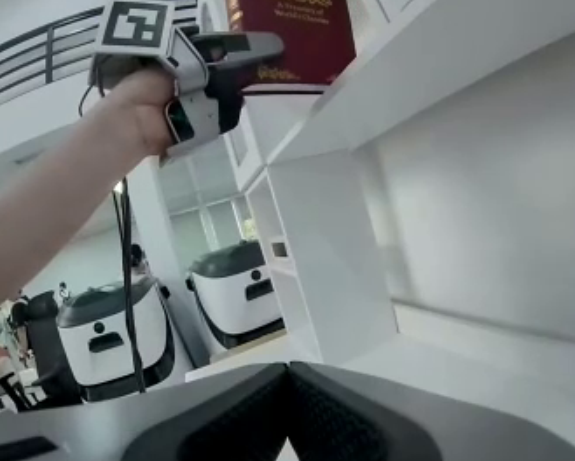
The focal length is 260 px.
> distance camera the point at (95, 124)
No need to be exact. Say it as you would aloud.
nineteen centimetres
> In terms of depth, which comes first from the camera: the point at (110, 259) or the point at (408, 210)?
the point at (408, 210)
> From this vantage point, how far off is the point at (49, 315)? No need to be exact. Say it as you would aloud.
one hundred thirty-two centimetres
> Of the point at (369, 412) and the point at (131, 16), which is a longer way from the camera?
the point at (131, 16)
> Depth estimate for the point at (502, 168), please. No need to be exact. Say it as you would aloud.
thirty-six centimetres
